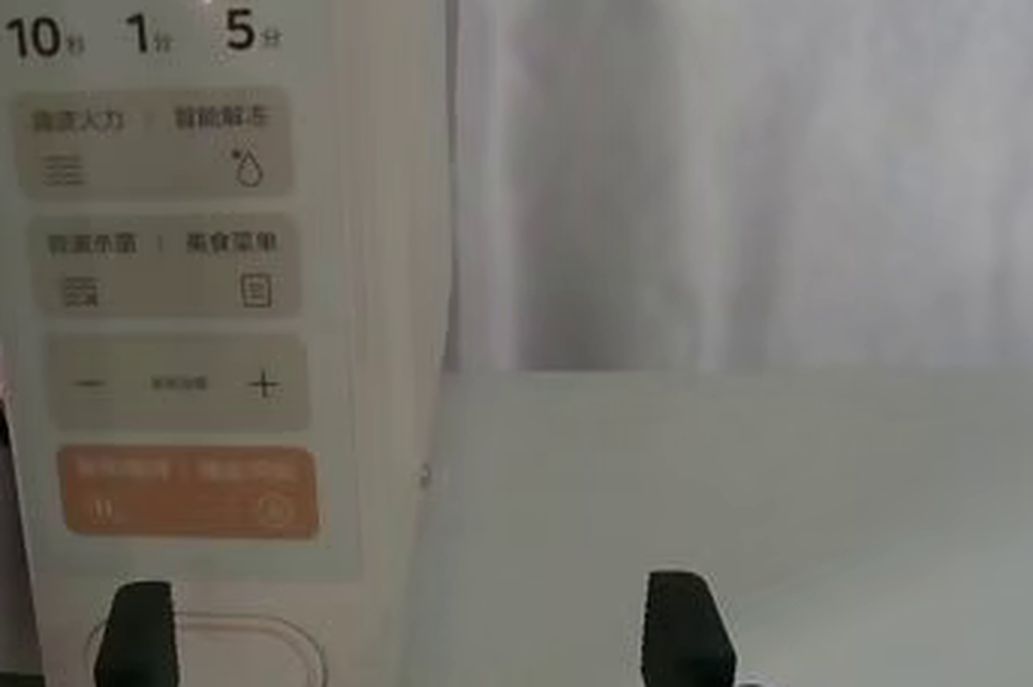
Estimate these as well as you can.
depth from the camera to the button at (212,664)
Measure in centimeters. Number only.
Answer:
27.4
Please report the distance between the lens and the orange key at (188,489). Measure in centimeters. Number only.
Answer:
26.1
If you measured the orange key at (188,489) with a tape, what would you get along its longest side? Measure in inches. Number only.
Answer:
2.2
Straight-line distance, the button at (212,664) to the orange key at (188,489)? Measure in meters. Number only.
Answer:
0.046
